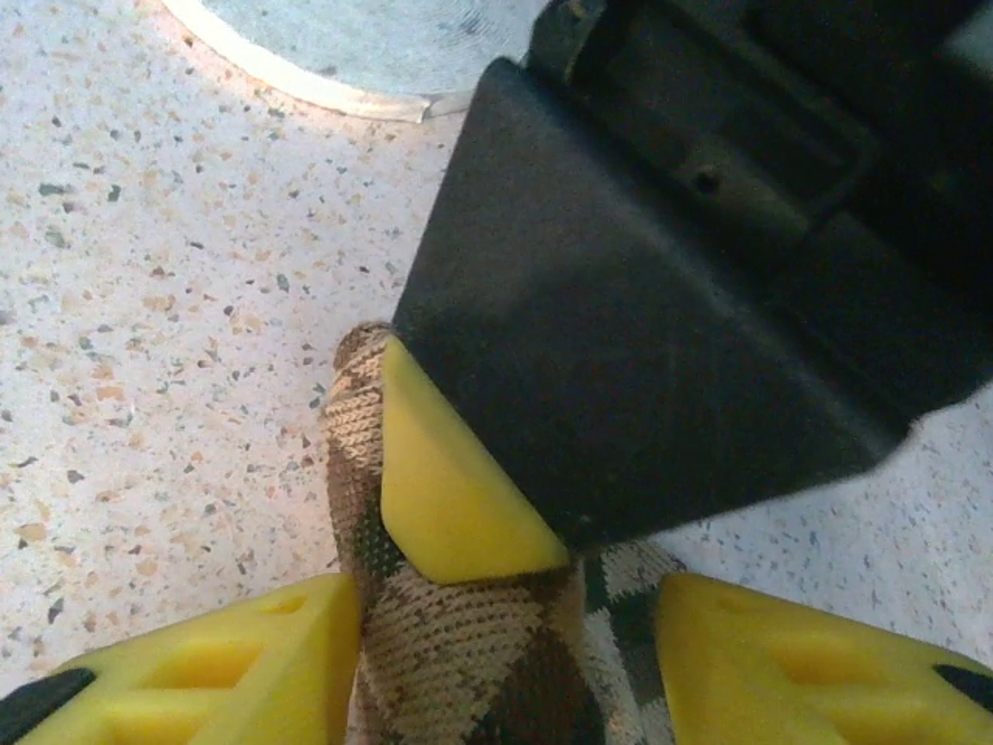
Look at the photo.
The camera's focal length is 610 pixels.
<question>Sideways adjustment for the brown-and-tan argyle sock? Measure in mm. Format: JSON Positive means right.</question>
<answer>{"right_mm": 4}</answer>
